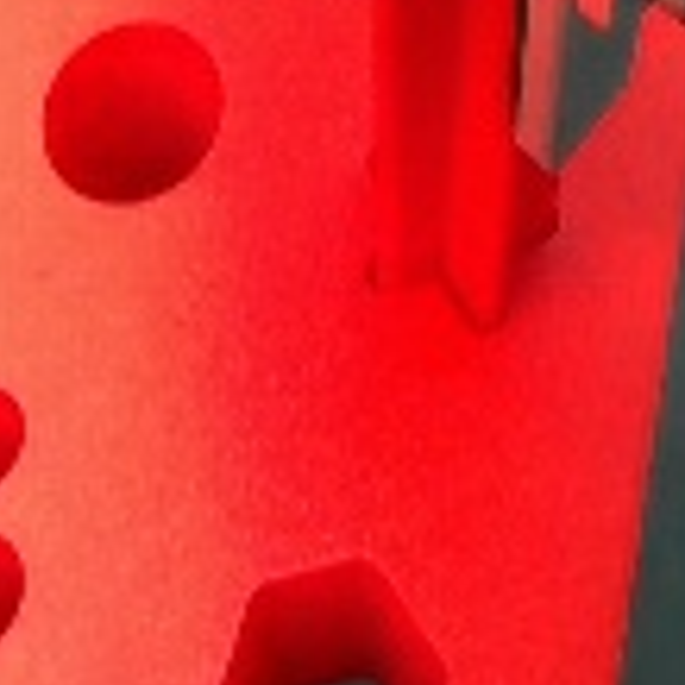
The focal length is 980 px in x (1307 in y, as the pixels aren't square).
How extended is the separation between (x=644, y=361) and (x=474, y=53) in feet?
0.200

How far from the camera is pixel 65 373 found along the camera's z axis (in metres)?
0.176

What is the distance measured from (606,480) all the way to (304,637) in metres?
0.058

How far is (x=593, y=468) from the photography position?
167 mm

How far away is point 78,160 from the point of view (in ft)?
0.695

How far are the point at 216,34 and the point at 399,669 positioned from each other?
0.102 metres

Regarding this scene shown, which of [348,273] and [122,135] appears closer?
[348,273]

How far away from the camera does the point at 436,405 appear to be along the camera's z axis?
17.2 centimetres

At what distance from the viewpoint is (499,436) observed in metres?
0.169

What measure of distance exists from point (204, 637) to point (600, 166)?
0.327 ft

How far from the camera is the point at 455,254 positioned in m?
0.170

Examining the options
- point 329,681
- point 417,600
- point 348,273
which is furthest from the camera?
point 329,681

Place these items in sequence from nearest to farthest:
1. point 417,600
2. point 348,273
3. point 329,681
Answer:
1. point 417,600
2. point 348,273
3. point 329,681

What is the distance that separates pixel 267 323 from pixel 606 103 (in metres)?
0.071

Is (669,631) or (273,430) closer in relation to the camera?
(273,430)

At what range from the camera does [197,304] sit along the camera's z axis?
0.592 ft

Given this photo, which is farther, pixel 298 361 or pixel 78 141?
pixel 78 141

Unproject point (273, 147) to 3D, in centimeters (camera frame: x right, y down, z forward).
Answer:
(-1.3, -2.9, 19.3)

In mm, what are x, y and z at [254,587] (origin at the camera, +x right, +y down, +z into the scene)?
(-14, 29, 161)

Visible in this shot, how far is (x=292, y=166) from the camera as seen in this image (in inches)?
7.55

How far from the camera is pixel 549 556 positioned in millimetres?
162

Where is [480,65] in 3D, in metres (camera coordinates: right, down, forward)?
(0.020, -0.030, 0.137)

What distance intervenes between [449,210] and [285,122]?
0.154 feet
